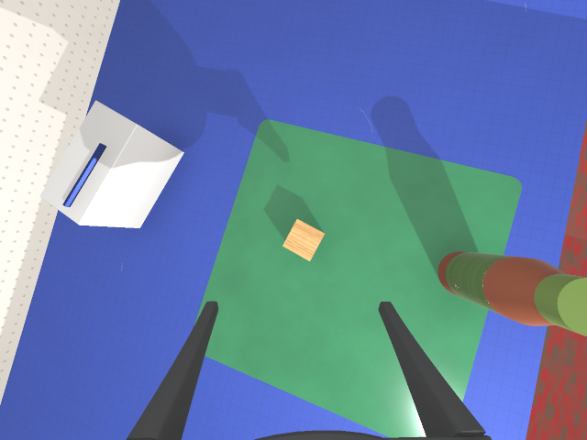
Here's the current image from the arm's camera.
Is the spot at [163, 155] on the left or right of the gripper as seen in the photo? left
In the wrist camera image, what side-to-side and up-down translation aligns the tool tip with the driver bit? Needs 7.7in left and 2.1in up to point at the driver bit.
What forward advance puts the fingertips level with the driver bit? Around 4.3in forward.
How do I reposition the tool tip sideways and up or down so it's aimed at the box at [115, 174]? Approximately 6.8in left and 2.1in up.
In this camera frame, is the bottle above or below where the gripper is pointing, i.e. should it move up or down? Up, toward the bottle.
